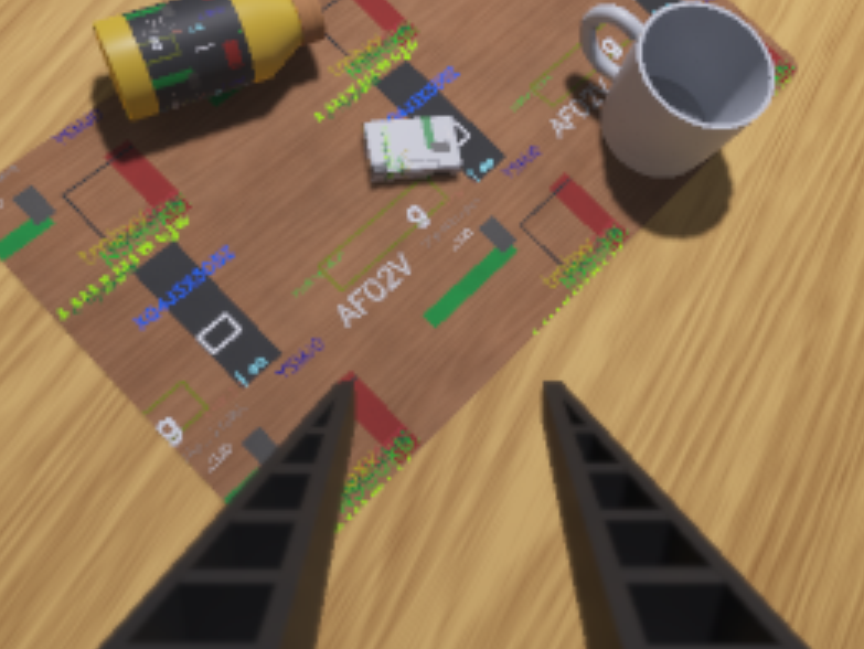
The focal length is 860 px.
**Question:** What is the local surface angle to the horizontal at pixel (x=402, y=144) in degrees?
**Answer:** 0

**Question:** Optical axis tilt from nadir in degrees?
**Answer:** 19

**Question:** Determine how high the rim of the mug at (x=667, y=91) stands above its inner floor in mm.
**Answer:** 62

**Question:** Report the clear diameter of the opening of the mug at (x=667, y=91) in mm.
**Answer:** 73

